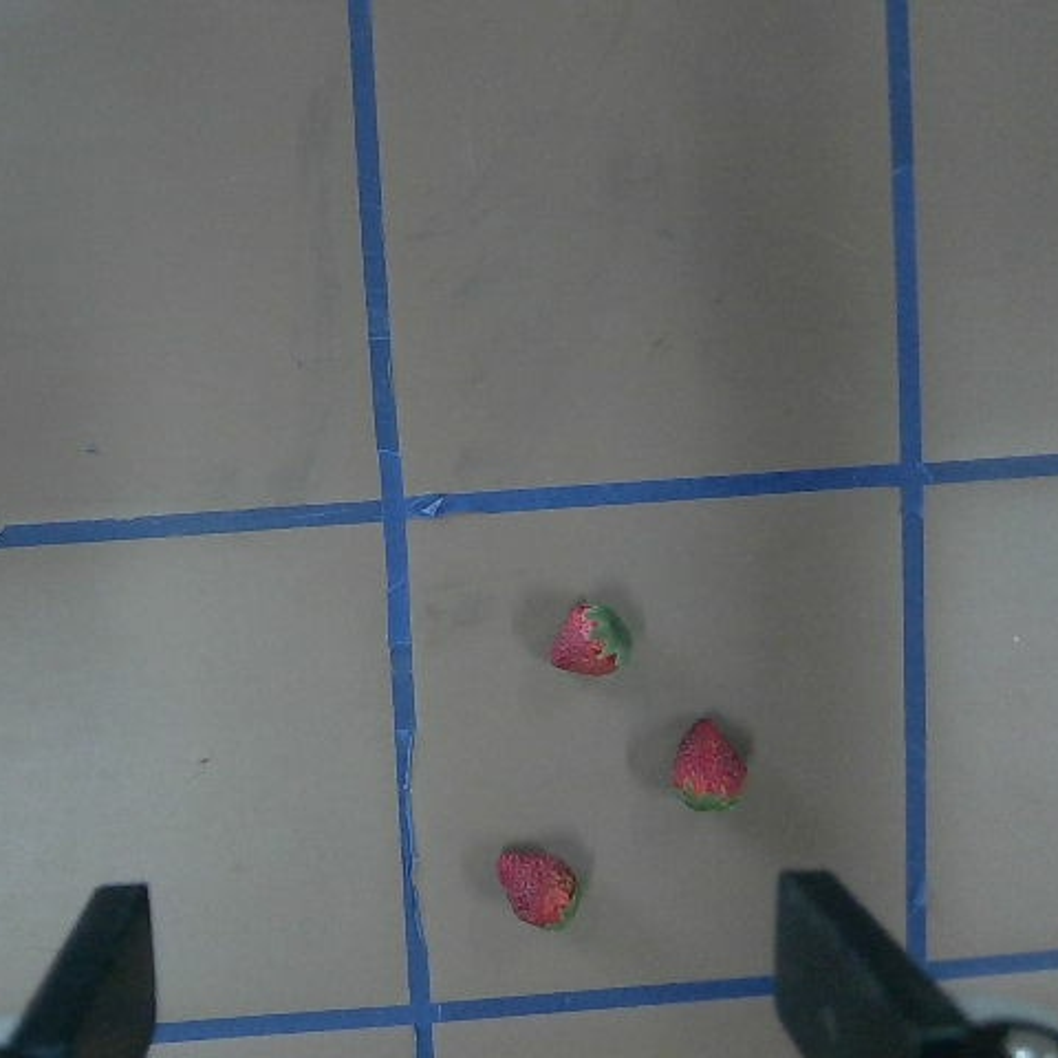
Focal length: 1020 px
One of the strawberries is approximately 1.3 inches in width.
